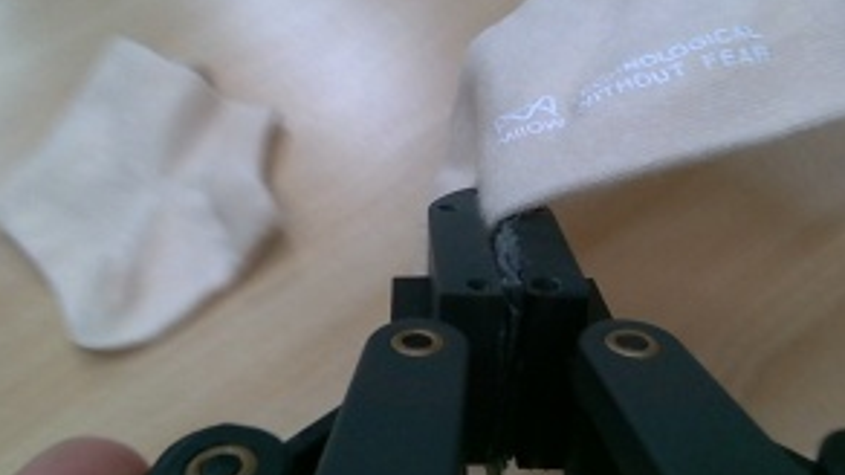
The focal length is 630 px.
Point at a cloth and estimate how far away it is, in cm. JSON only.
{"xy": [134, 209], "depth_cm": 19.8}
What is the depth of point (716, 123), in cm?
8.3
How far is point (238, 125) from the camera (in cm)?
21.4
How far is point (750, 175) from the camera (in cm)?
16.0
